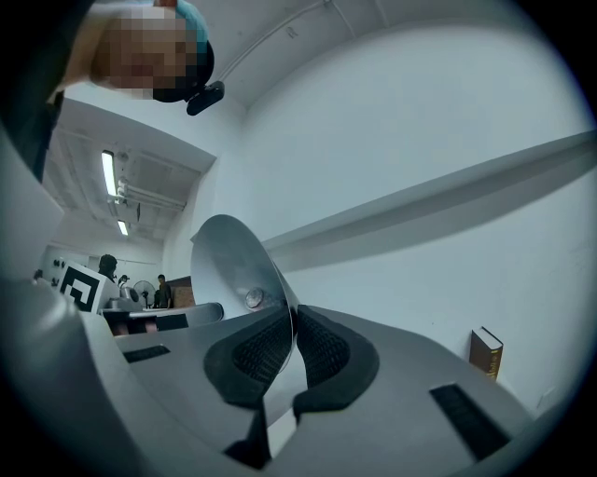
- Is pixel [388, 150] nearer than 0.85 m to the camera or not? Reply YES or NO.
= YES.
- Along the viewing direction, how far away is pixel [269, 127] (meters)? No need to be exact.
= 0.85
- what depth is pixel [221, 207] at
Give it in meters. No need to be exact.
= 0.71
